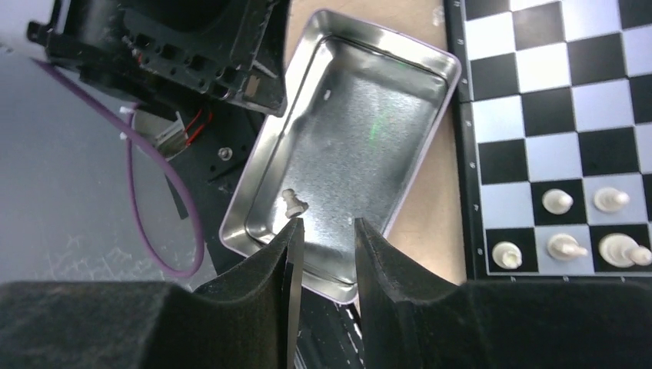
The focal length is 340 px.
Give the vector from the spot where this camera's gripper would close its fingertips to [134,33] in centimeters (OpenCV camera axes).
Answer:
(-9.6, -9.2, 1.3)

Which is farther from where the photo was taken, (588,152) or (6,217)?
(6,217)

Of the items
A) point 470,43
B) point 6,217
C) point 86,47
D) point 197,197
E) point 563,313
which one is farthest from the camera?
point 6,217

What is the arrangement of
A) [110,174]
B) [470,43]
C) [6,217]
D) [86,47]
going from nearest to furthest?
[86,47] → [470,43] → [110,174] → [6,217]

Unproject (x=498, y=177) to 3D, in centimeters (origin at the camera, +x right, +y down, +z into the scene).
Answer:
(12.0, -0.9, 24.0)

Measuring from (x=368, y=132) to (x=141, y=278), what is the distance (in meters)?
0.286

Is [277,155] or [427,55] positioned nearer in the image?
[427,55]

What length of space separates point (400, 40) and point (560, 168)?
0.146m

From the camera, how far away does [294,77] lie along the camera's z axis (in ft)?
0.943

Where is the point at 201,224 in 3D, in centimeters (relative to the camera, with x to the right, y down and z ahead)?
(-13.2, 3.5, 33.7)

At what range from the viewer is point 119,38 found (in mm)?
223

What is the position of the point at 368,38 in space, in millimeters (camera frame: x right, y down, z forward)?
(30, -123, 270)

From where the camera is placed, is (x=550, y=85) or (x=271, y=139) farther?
(x=271, y=139)

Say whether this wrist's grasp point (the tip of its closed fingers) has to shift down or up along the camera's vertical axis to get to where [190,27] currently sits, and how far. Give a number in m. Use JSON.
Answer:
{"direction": "up", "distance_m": 0.087}

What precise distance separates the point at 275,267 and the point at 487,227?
0.197 meters

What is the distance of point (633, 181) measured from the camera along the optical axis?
212 millimetres

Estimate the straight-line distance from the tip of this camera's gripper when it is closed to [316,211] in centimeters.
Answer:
13.6

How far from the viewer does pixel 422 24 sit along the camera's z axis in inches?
11.12

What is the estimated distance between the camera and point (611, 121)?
0.717ft

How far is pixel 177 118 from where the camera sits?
13.86 inches

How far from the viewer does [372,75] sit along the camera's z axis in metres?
0.279

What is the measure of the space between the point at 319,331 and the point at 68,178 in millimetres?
366

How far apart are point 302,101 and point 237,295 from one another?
24.8cm

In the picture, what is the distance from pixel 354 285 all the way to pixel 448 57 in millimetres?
189

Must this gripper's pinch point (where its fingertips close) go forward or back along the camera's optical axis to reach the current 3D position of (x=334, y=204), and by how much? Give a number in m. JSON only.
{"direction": "forward", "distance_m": 0.131}

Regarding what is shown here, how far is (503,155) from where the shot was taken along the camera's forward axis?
24.0 cm

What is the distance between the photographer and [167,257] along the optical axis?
0.347 meters
